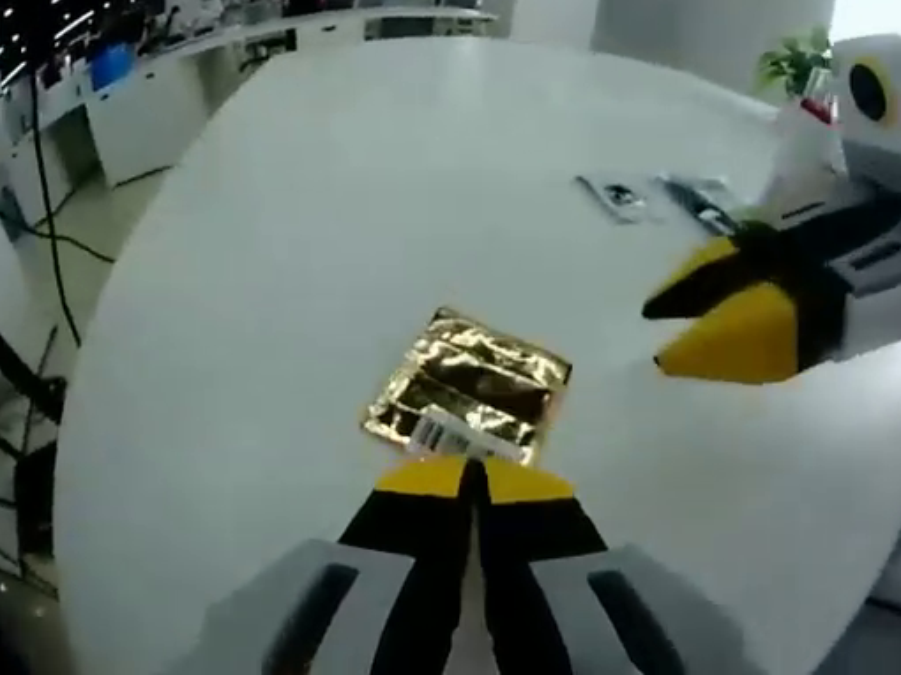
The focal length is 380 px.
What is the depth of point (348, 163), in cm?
26.9
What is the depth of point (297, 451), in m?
0.116
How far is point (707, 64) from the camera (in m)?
1.951
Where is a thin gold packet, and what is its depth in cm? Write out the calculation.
Position in the image: (497, 382)
Edge pixels: (399, 366), (545, 429)
Apparent size = sqrt((545 - 399)^2 + (429 - 366)^2) = 159 px
Physical size: about 6.3 cm
Distance = focal length * physical size / apparent size = 380 * 6.3 / 159 = 15.1 cm
